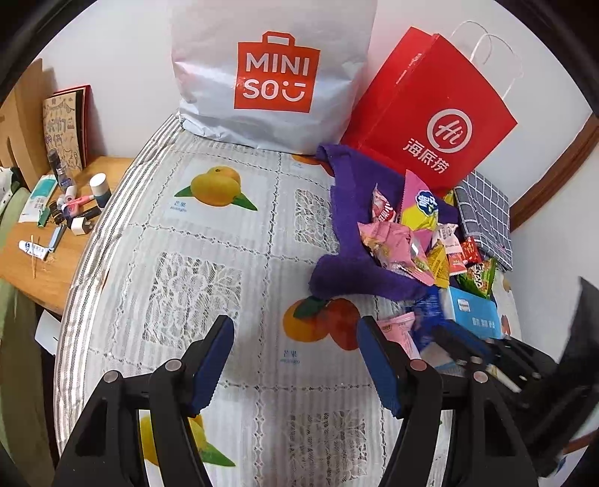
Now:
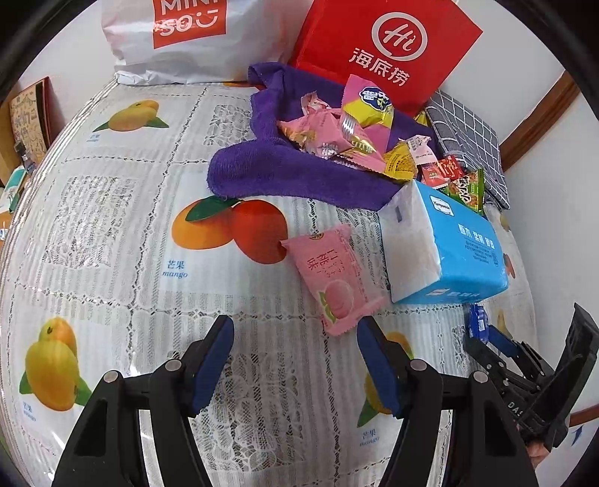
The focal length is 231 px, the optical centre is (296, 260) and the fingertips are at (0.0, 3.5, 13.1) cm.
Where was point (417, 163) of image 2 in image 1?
[446, 252]
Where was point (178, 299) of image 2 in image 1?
[293, 379]
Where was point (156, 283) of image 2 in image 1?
[276, 367]
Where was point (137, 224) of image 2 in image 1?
[252, 317]
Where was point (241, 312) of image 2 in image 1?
[335, 385]
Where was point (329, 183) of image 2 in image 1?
[393, 290]
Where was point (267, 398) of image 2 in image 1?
[348, 437]
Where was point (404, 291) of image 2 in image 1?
[435, 363]
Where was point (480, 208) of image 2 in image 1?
[489, 292]
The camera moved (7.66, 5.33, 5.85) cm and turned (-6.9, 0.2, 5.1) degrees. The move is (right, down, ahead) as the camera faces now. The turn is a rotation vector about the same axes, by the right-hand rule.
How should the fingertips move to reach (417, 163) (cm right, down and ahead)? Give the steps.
Match in image 1: (446, 252)
Lens distortion: too large to triangulate
Depth by eye ≈ 24.7 cm
Right of the camera ≈ 15.6 cm
Down from the camera ≈ -12.4 cm
Offset = (right, down, depth) - fingertips = (15.6, -12.4, 24.7) - (0.0, 3.5, 13.1) = (15.6, -15.9, 11.6) cm
Between the fingers? no
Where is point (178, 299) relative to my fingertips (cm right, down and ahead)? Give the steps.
Match in image 1: (293, 379)
Lens distortion: too large to triangulate
Depth by eye ≈ 12.5 cm
Right of the camera ≈ -7.1 cm
Down from the camera ≈ 2.3 cm
Offset = (right, down, depth) - fingertips = (-7.1, 2.3, 12.5) - (0.0, 3.5, 13.1) = (-7.1, -1.2, -0.6) cm
Between the fingers? no
